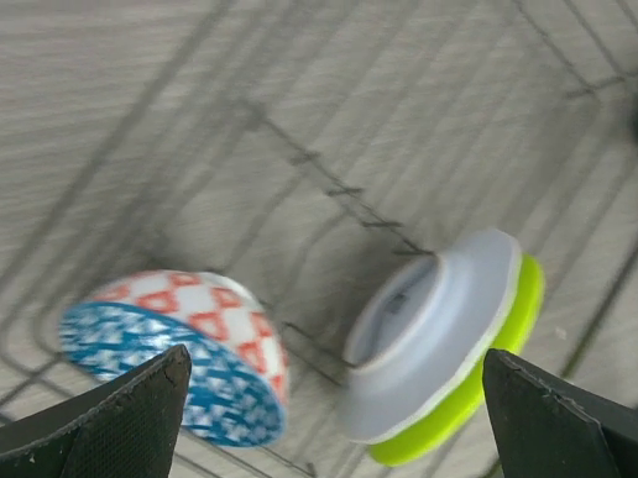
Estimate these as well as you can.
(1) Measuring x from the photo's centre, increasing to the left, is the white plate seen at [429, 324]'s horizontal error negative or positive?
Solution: negative
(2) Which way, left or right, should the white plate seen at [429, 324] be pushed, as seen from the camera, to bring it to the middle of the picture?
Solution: left
